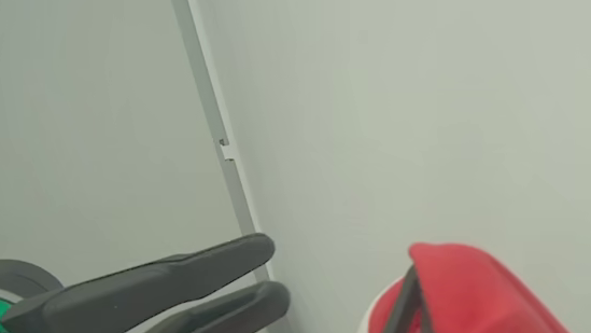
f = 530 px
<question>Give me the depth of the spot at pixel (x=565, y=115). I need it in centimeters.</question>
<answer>The depth is 55.7 centimeters.</answer>
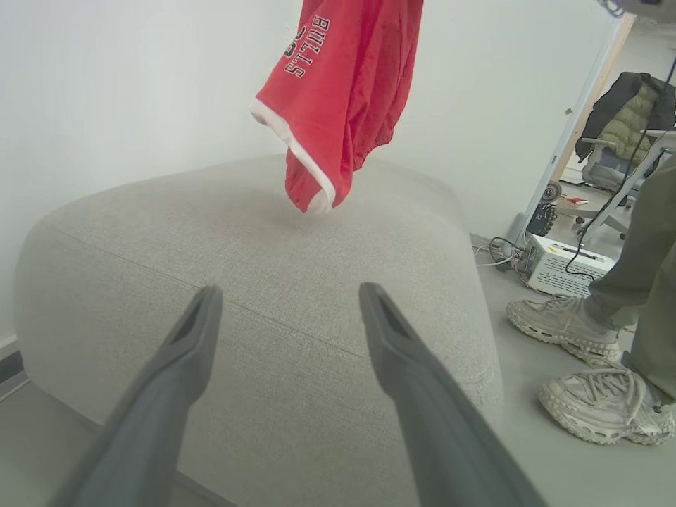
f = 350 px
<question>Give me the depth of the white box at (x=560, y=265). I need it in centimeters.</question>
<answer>The depth is 112.1 centimeters.</answer>
